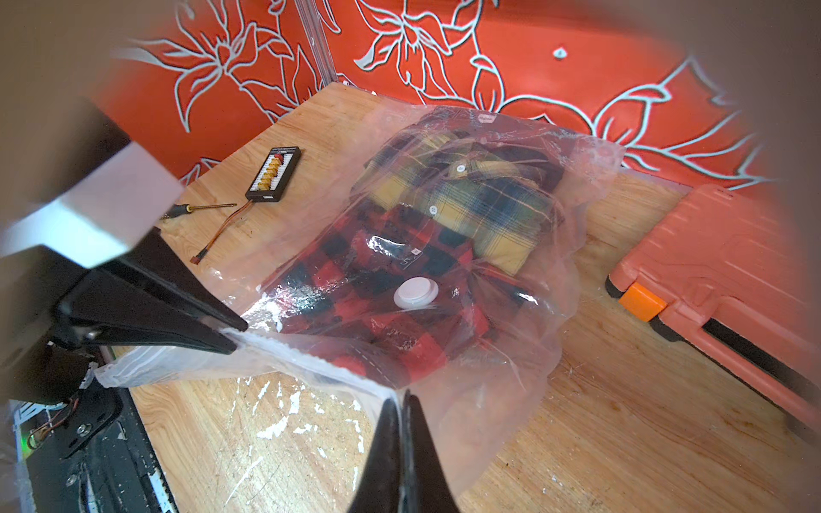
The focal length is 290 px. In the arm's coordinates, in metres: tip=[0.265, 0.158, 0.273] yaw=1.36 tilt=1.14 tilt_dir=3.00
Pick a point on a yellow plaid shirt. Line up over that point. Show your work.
Yellow plaid shirt: at (488, 208)
Where the gripper would land: (439, 469)
Error right in the picture ≈ 0.089 m
Error up in the picture ≈ 0.267 m
Picture right, in the arm's axes = (cos(yaw), sin(yaw)) = (cos(1.36), sin(1.36)) = (0.209, 0.978)
Picture up, in the arm's axes = (-sin(yaw), cos(yaw)) = (-0.978, 0.209)
Move = error right × picture right + error up × picture up = 0.089 × (0.209, 0.978) + 0.267 × (-0.978, 0.209) = (-0.243, 0.143) m
Goal = tip + move = (0.265, 0.158) + (-0.243, 0.143) = (0.022, 0.301) m
Distance to move = √((-0.243)² + 0.143²) = 0.282 m
Lined up to begin with (within 0.02 m)? 0.282 ≥ 0.02, so no
